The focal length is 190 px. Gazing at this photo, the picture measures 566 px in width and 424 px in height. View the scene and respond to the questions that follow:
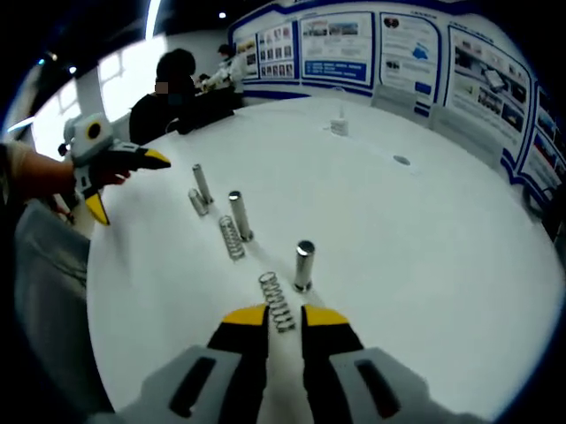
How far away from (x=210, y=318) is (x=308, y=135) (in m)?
0.411

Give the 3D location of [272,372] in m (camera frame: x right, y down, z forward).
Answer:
(-0.010, 0.114, 0.101)

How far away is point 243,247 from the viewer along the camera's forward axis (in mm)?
186

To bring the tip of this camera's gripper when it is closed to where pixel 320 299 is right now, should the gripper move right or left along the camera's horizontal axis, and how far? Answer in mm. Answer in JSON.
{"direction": "right", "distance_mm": 25}

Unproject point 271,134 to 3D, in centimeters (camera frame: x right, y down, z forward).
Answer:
(-3.5, -20.2, 42.0)

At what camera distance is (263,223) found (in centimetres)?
21.1

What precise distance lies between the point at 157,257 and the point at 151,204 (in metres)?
0.121

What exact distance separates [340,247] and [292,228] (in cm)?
5.7

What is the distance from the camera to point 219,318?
0.435 feet

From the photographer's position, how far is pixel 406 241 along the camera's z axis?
182mm

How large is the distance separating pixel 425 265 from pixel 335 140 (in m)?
0.329

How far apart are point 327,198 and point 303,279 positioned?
13.2 cm

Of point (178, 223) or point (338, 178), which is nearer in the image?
point (178, 223)

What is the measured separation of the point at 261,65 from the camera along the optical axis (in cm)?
273.2

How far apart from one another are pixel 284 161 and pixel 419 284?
27.5 centimetres

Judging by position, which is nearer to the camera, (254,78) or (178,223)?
(178,223)

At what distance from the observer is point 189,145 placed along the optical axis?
42.1 cm

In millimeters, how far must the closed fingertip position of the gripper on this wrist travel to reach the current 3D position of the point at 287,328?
25

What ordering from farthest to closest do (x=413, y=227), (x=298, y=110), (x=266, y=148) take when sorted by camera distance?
(x=298, y=110), (x=266, y=148), (x=413, y=227)

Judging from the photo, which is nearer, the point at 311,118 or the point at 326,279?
the point at 326,279

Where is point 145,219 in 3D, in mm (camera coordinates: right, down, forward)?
(-212, 3, 222)

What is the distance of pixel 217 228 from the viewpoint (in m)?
0.207

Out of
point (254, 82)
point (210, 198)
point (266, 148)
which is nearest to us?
point (210, 198)

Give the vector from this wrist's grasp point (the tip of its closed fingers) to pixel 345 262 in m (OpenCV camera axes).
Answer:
(0.053, -0.018, 0.044)

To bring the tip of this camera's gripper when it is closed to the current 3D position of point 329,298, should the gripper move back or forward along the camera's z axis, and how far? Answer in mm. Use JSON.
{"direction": "forward", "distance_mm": 19}

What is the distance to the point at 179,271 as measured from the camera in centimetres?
16.4

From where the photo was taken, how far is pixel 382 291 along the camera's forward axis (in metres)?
0.144
